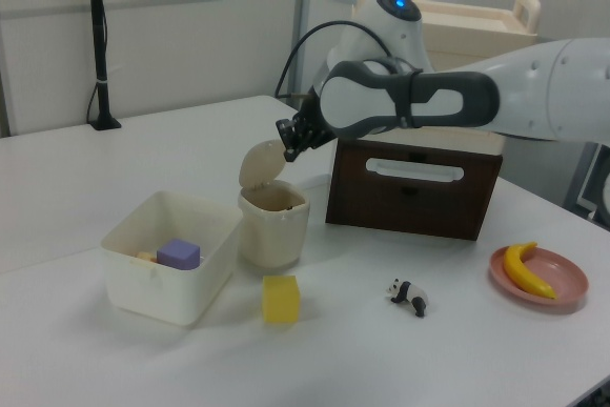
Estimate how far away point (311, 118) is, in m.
1.026
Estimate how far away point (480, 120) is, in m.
0.720
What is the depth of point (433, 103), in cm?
74.3
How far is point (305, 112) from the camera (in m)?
1.030
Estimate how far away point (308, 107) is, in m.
1.022
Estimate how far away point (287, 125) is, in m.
1.055
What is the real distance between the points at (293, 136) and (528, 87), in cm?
49.1
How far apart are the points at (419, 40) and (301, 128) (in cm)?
25.8
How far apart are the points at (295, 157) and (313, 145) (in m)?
0.042
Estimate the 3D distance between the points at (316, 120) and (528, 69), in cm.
39.6
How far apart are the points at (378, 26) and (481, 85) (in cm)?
22.0
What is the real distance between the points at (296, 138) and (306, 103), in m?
0.101
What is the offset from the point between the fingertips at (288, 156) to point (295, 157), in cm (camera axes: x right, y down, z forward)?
1.1, 0.4, -1.4
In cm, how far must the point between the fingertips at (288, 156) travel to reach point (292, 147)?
4.0
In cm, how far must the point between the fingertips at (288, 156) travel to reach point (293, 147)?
4.7
